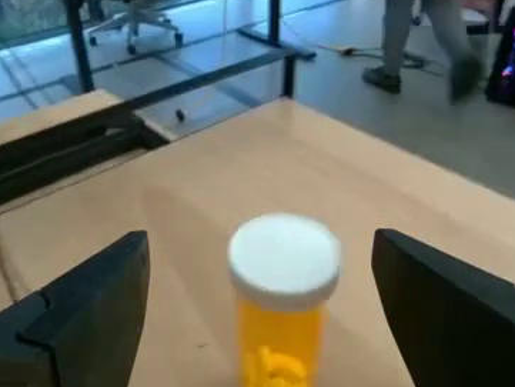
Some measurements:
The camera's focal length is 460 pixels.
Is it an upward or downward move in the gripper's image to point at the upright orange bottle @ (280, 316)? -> Per the wrist feed, pointing the jaws at the upright orange bottle @ (280, 316) needs a move down.
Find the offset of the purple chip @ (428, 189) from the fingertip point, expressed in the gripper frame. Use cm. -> I can't find the purple chip in this picture.
